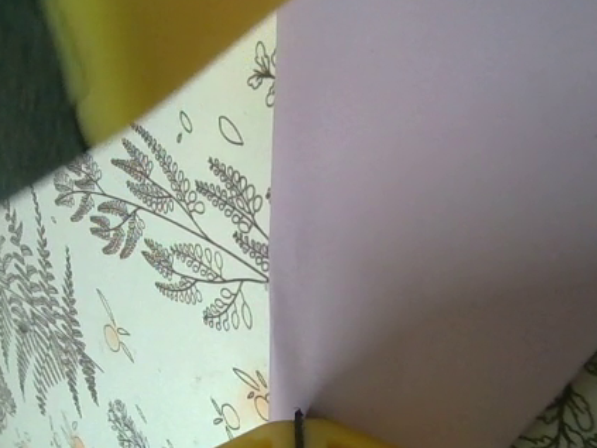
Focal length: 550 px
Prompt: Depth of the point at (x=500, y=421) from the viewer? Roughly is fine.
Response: 7cm

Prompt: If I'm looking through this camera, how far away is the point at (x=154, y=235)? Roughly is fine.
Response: 12cm

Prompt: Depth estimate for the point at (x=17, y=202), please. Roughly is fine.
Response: 18cm

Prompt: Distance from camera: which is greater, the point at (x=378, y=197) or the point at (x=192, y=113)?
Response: the point at (x=192, y=113)

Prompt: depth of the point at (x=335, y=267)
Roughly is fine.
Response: 8cm

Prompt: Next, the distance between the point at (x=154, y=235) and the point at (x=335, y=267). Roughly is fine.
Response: 5cm

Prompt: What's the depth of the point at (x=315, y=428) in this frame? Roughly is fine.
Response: 8cm

